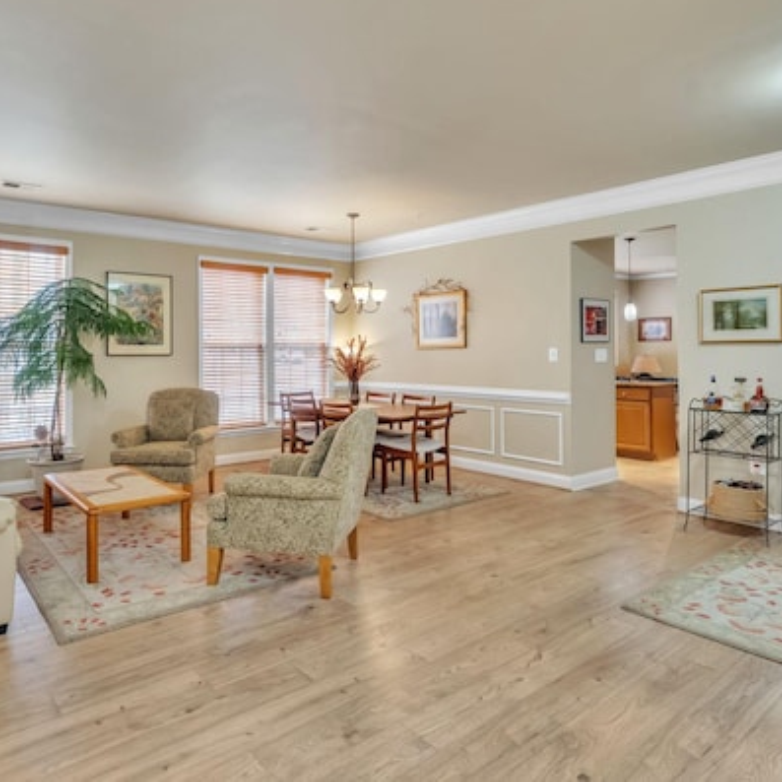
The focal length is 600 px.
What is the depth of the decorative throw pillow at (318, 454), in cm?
345.5
